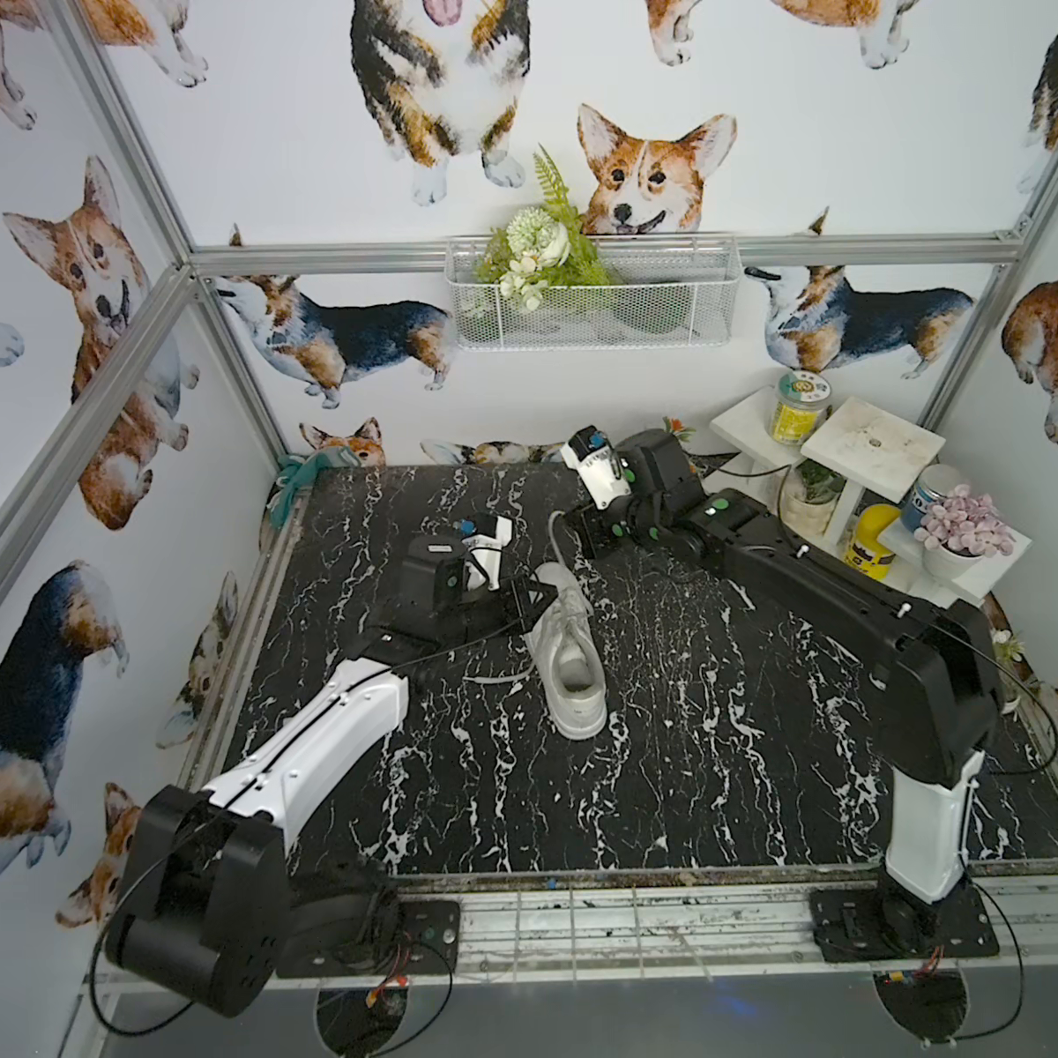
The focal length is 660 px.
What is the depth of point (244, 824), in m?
0.42
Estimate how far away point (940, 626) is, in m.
0.51
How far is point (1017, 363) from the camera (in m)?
1.00
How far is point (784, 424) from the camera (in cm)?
102.3
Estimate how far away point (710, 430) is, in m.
1.08
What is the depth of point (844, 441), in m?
0.95
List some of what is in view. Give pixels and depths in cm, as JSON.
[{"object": "white sneaker", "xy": [566, 641], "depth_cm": 89.9}, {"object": "white green artificial flowers", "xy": [543, 245], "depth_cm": 79.0}, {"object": "blue white can", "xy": [934, 483], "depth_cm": 87.2}, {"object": "teal cloth", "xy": [296, 471], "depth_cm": 120.7}, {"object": "pink flowers white pot", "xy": [965, 526], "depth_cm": 80.4}, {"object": "white wire basket", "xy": [694, 295], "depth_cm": 87.0}]
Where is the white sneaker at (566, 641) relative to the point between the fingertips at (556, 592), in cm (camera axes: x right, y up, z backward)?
1.1, -7.5, -7.4
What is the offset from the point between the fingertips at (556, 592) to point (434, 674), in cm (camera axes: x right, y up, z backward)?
-11.3, -6.0, 18.9
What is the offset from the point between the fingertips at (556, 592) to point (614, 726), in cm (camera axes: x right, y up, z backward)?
7.8, -19.7, -9.1
